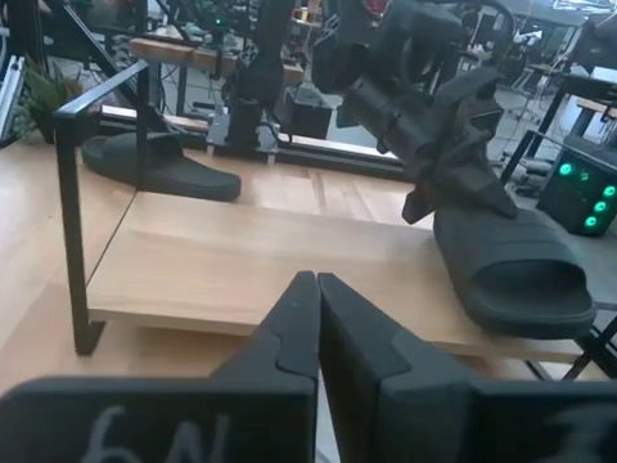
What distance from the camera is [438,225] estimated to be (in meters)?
0.430

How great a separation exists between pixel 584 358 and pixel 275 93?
541 millimetres

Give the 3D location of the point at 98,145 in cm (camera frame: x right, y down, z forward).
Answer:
(-29.1, -11.8, 54.4)

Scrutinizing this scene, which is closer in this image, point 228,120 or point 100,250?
point 100,250

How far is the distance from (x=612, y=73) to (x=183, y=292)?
4.217m

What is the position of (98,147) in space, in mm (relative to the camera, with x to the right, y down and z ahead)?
(-291, -117, 544)

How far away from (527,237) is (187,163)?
42.3cm

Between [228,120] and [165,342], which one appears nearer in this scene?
[165,342]

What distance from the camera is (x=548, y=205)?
3602 millimetres

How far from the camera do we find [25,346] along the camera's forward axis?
27.7cm

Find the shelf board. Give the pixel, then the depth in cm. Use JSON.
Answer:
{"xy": [243, 263], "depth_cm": 36.4}

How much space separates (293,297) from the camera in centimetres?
8.9

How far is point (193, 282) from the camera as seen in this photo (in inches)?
12.76

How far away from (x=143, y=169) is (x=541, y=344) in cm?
45.6

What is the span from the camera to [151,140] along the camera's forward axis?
0.537 meters

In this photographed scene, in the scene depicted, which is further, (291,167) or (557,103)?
(557,103)

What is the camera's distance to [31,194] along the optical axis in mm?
458

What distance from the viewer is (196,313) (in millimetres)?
293
